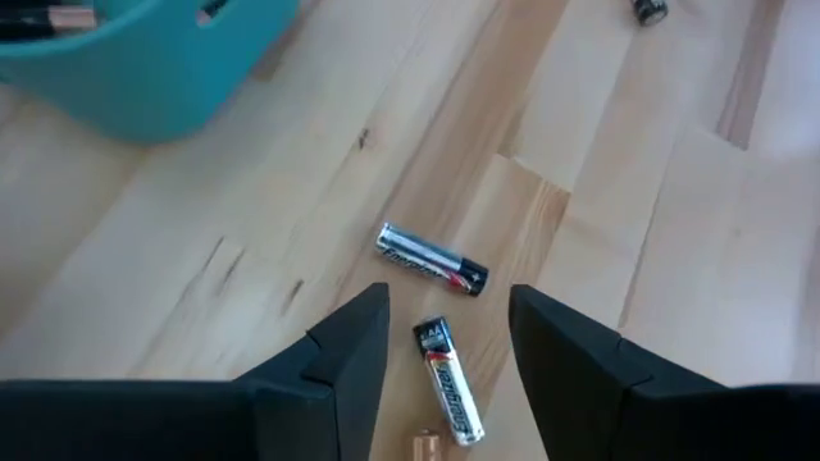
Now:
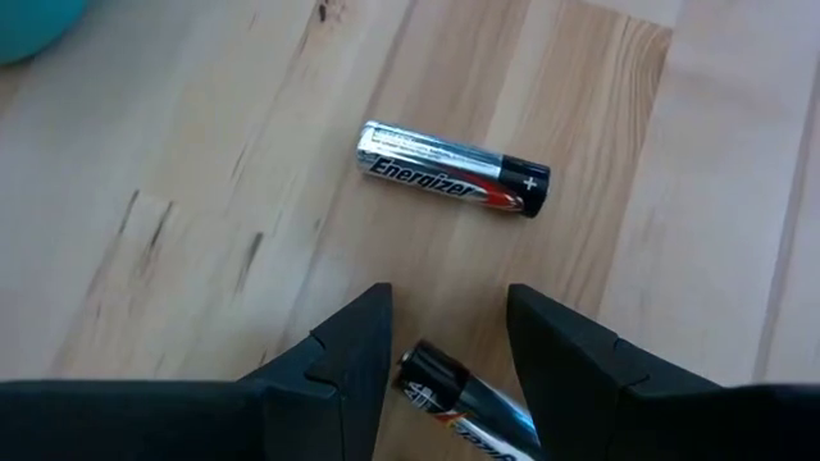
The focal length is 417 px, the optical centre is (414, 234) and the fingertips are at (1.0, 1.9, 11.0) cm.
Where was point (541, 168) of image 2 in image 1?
[484, 269]
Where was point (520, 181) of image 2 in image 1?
[470, 275]
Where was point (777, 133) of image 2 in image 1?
[621, 265]
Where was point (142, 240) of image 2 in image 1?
[222, 270]
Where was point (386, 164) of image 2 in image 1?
[392, 251]
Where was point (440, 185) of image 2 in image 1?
[422, 269]
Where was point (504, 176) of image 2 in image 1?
[461, 270]
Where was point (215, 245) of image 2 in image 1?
[270, 282]
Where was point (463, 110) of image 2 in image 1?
[440, 225]
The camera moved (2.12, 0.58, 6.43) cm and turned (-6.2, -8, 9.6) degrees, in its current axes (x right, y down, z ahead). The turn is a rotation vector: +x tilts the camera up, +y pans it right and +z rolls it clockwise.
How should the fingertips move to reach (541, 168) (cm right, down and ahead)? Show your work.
Match in image 1: (484, 269)
Lens distortion: small
Without the rotation = (484, 269) rotated by (6.2, 8, -9.6) degrees = (547, 207)
Disparity in y = 207 - 168 = 39 px
Pixels from centre = 207 - 234 = -27 px
Depth = (focal length × move down - pixels from centre × move ahead) / disparity = (417 × 0.58 - (-27) × 6.43) / 39 = (241.86 - (-173.61)) / 39 = 415.47 / 39 = 10.7 cm
Right of the camera = (x - centre x) × depth / focal length = (541 - 414) × 10.7 / 417 = 3.3 cm
Down from the camera = (y - centre y) × depth / focal length = (168 - 234) × 10.7 / 417 = -1.7 cm
From the fingertips = (right, down, depth) - fingertips = (3.3, -1.7, 10.7) - (1.0, 1.9, 11.0) = (2.3, -3.6, -0.3) cm
Is that point where the fingertips would close? no
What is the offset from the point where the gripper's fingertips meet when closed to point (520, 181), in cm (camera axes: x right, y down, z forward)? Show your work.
Match in image 1: (470, 275)
Lens distortion: small
Without the rotation = (470, 275) rotated by (6.2, 8, -9.6) degrees = (533, 215)
Disparity in y = 215 - 181 = 34 px
Pixels from centre = 215 - 234 = -19 px
Depth = (focal length × move down - pixels from centre × move ahead) / disparity = (417 × 0.58 - (-19) × 6.43) / 34 = (241.86 - (-122.17)) / 34 = 364.03 / 34 = 10.7 cm
Right of the camera = (x - centre x) × depth / focal length = (520 - 414) × 10.7 / 417 = 2.7 cm
Down from the camera = (y - centre y) × depth / focal length = (181 - 234) × 10.7 / 417 = -1.4 cm
From the fingertips = (right, down, depth) - fingertips = (2.7, -1.4, 10.7) - (1.0, 1.9, 11.0) = (1.7, -3.3, -0.3) cm
Is that point where the fingertips would close? no
